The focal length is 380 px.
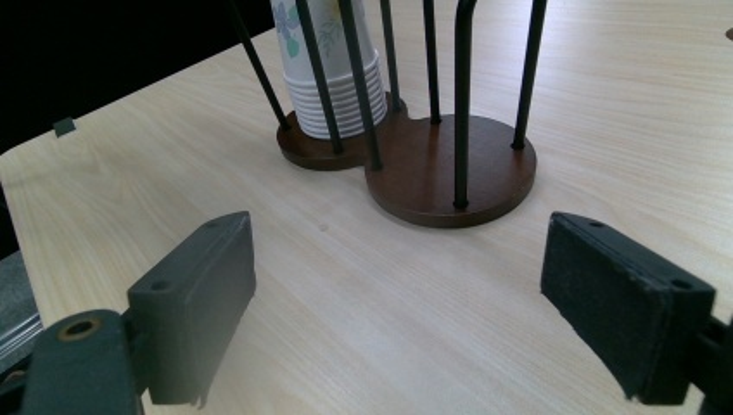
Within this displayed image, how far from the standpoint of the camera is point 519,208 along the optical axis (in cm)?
21.3

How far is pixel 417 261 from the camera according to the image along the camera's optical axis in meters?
0.199

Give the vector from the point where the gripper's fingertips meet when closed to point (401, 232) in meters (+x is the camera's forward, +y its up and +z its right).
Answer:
(0.104, -0.008, 0.012)

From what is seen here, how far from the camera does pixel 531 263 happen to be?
0.607 feet

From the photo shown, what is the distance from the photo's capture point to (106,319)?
60 mm

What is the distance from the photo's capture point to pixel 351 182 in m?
0.259

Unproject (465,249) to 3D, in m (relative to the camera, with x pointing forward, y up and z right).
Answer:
(0.199, -0.023, 0.053)

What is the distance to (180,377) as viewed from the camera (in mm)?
65

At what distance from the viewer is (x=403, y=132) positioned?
27.2cm

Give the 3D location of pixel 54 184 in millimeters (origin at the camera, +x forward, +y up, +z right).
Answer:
(338, 21, -282)

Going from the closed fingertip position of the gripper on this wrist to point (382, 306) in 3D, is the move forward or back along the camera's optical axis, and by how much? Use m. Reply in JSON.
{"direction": "forward", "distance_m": 0.070}

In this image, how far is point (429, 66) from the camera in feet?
0.817

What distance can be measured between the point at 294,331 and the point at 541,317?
114 mm

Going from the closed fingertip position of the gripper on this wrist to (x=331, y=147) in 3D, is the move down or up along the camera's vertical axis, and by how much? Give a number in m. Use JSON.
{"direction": "up", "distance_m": 0.050}

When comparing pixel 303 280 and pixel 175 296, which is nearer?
pixel 175 296

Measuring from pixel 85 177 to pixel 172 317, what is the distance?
0.354m

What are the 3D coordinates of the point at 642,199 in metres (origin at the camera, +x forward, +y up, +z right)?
(0.202, 0.004, 0.150)

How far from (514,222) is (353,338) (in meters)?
0.107

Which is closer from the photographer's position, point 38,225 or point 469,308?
point 469,308

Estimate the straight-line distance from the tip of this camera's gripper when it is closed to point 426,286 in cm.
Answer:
8.4

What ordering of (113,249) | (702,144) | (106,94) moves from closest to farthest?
(702,144) → (113,249) → (106,94)

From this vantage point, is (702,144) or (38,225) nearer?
(702,144)

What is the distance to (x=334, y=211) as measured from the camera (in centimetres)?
24.0

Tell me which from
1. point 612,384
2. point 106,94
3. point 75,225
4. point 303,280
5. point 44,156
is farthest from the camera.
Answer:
point 106,94

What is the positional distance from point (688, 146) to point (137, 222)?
0.367 m

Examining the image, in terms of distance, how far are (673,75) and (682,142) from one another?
0.304 feet

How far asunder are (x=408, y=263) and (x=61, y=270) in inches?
9.06
